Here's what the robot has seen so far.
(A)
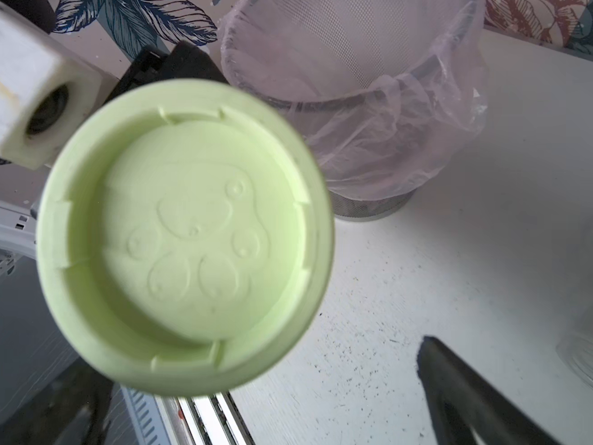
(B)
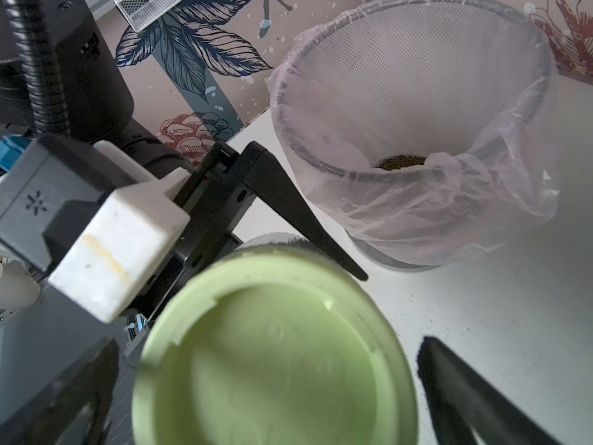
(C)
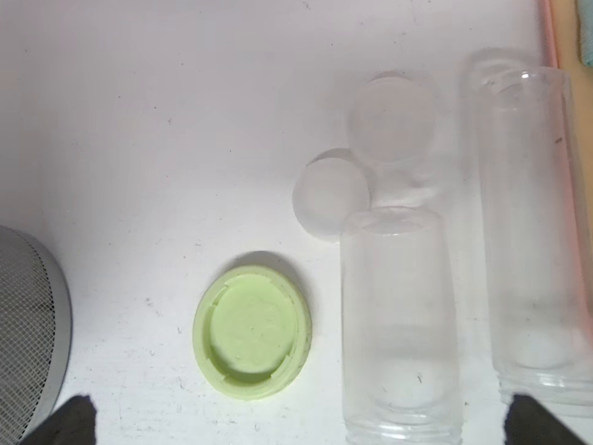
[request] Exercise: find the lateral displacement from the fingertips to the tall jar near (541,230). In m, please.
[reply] Right 0.157 metres
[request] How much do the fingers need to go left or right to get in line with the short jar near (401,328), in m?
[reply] Right 0.067 metres
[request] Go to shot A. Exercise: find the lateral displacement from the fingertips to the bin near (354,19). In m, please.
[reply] Right 0.115 metres
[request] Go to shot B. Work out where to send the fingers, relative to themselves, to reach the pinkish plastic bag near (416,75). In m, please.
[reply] Right 0.194 metres, up 0.024 metres, forward 0.350 metres
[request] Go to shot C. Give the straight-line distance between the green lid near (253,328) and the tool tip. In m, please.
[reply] ~0.196 metres
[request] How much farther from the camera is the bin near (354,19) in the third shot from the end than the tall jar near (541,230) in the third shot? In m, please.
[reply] 0.132 metres
